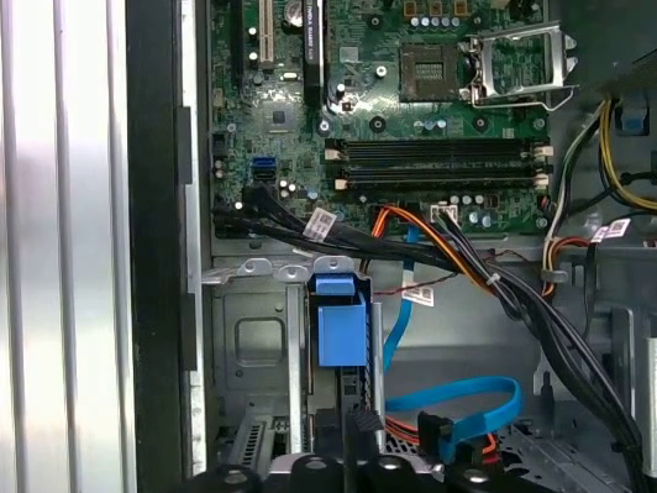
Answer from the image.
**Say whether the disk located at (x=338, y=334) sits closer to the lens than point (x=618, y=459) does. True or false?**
true

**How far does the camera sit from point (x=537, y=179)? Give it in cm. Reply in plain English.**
Point (x=537, y=179) lies at roughly 34.4 centimeters from the camera.

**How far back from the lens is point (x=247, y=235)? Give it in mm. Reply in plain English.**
The estimated depth of point (x=247, y=235) from the camera is 345 millimeters.

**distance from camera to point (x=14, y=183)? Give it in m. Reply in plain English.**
Measured from the camera, point (x=14, y=183) is 0.360 meters away.

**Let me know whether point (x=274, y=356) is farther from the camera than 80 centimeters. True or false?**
false

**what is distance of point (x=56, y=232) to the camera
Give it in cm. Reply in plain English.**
From the lens, point (x=56, y=232) is about 36.2 centimeters away.

